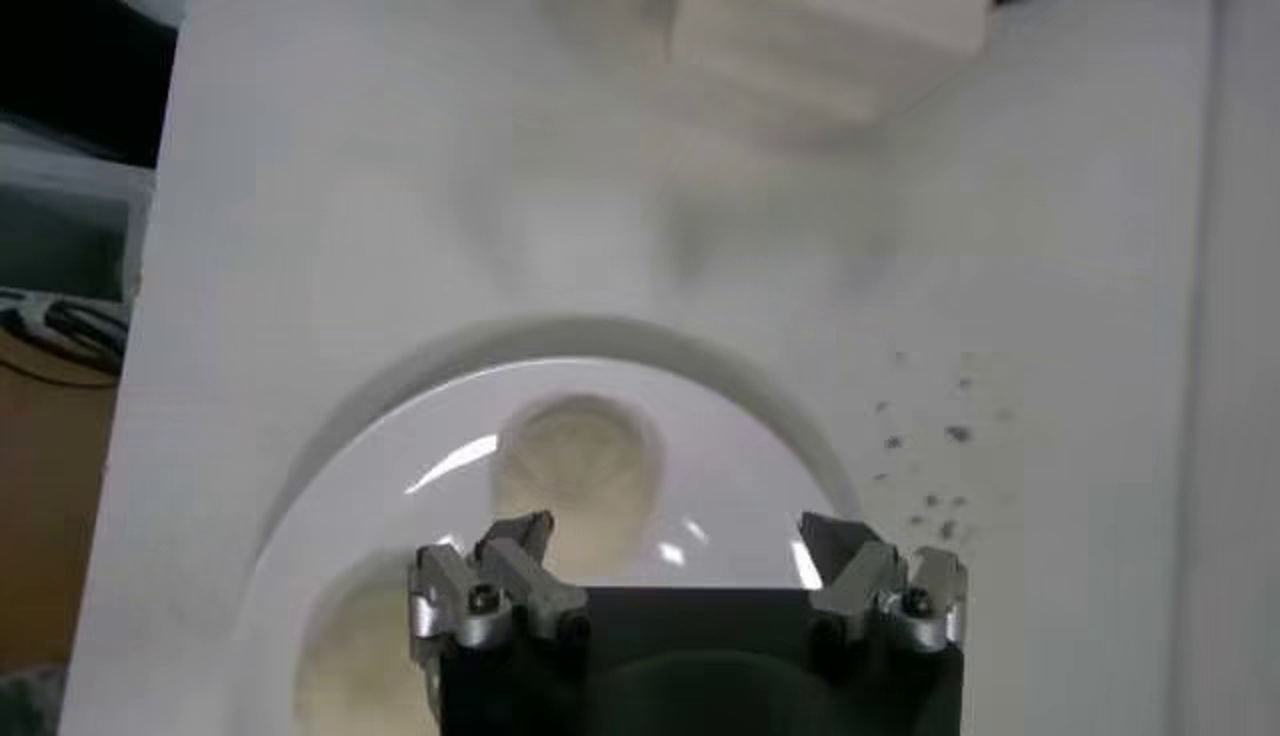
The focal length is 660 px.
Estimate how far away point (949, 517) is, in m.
0.367
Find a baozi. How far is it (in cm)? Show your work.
Location: (575, 459)
Opposite edges: (517, 419), (639, 536)
Size in the image = √((639 - 517)² + (536 - 419)²) = 169 px
Real size ≈ 8.8 cm
Depth = focal length · real size / size in the image = 660 · 8.8 / 169 = 34.4 cm
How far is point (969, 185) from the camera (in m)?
0.376
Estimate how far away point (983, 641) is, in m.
0.367
